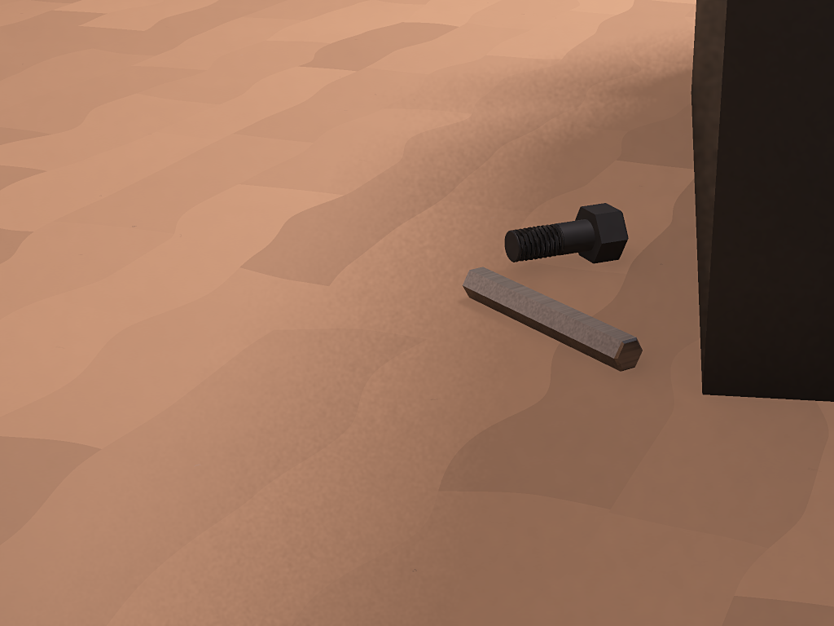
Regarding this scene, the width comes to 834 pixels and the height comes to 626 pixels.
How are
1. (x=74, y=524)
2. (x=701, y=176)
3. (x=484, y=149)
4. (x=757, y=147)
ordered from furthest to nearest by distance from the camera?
1. (x=484, y=149)
2. (x=701, y=176)
3. (x=757, y=147)
4. (x=74, y=524)

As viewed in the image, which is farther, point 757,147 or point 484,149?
point 484,149

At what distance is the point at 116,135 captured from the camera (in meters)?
0.51

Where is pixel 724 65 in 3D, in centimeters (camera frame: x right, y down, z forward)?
(5.6, -4.5, 29.9)

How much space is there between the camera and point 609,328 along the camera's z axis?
1.109 ft

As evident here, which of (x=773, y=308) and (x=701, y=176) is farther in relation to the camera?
(x=701, y=176)

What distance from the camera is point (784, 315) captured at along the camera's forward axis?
314 mm

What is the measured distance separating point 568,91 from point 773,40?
0.27 meters

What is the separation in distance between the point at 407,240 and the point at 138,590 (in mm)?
176

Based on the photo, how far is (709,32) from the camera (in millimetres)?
387

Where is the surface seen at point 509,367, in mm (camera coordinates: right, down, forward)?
(19, 11, 336)

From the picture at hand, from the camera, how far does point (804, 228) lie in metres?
0.31

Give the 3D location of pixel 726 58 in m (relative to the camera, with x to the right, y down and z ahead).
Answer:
(0.056, -0.046, 0.298)

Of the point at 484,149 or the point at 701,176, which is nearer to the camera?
the point at 701,176

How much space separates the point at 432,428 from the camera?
309 mm

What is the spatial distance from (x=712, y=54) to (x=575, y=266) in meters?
0.06

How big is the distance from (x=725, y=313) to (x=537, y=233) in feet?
0.27

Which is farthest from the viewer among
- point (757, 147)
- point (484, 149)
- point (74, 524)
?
point (484, 149)

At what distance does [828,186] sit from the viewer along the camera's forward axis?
0.30 m

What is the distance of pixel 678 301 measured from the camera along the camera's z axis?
372 millimetres

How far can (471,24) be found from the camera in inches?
26.78

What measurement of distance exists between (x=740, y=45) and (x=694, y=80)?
0.757 feet

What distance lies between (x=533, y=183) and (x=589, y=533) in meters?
0.20
